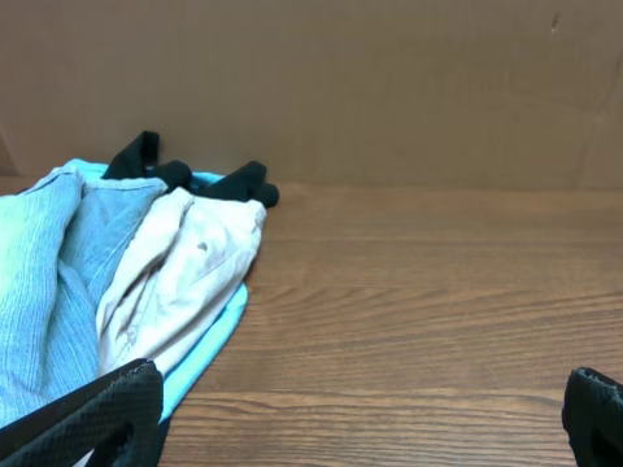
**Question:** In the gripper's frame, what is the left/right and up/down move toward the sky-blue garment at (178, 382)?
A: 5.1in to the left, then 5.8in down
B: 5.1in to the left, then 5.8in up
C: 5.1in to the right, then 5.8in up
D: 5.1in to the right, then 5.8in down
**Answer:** A

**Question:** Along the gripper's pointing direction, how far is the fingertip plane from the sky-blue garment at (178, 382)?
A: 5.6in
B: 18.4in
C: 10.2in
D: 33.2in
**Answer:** A

